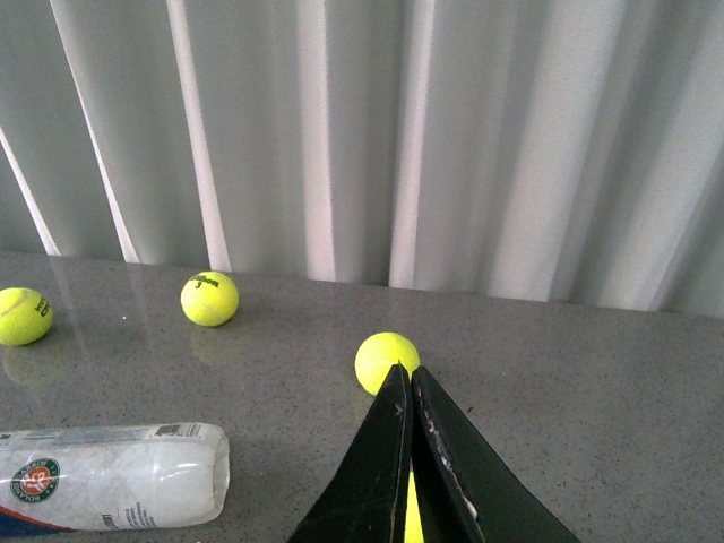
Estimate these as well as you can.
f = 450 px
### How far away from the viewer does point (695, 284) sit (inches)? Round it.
Its depth is about 25 in.

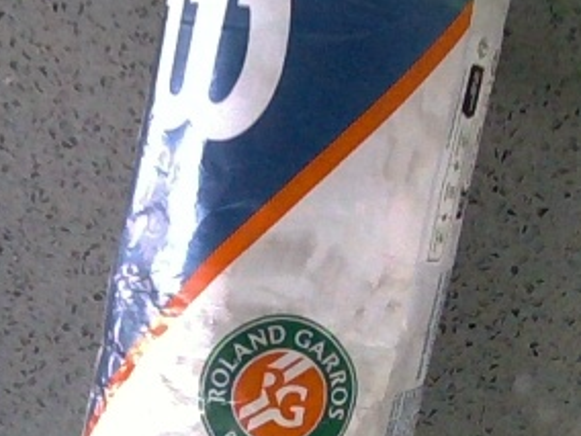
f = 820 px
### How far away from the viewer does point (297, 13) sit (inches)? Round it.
Its depth is about 5 in.

